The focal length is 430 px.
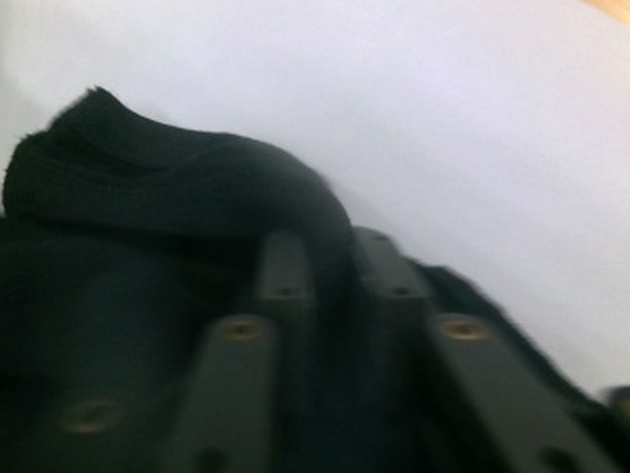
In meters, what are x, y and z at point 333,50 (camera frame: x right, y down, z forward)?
(0.008, -0.082, 0.189)

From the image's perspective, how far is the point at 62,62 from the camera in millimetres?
170

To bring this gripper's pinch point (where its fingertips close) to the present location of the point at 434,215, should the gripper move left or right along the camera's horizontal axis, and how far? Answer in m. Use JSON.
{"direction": "right", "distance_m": 0.041}

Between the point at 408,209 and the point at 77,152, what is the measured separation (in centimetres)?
12.1

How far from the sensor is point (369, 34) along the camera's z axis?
0.196m

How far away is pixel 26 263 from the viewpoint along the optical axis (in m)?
0.135

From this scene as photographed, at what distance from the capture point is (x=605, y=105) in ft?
0.622

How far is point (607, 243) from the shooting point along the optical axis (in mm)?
159

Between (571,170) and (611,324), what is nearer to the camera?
(611,324)

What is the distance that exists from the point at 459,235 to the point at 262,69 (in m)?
0.104

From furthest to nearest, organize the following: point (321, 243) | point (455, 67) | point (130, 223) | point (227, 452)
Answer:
point (455, 67) → point (130, 223) → point (321, 243) → point (227, 452)

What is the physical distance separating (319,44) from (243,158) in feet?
0.280

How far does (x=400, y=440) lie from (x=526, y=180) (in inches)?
4.95

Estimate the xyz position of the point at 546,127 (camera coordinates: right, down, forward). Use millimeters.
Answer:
(94, -45, 181)

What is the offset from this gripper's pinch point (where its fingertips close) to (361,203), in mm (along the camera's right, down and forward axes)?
(15, -18, 42)

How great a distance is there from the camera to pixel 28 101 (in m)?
0.160

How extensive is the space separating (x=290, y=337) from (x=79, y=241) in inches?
4.01

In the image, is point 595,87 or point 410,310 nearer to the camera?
point 410,310

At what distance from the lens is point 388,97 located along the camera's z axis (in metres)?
0.180

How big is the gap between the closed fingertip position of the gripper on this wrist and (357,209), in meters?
0.046

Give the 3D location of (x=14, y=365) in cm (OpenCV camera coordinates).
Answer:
(-8.8, 3.8, 11.9)

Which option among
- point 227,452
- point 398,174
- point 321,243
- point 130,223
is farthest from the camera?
point 398,174

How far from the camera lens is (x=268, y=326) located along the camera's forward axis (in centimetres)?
7.1

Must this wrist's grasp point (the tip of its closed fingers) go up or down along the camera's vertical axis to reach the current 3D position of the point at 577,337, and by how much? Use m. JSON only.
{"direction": "down", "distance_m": 0.026}

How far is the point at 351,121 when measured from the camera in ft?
0.563

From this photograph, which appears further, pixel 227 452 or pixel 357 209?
pixel 357 209
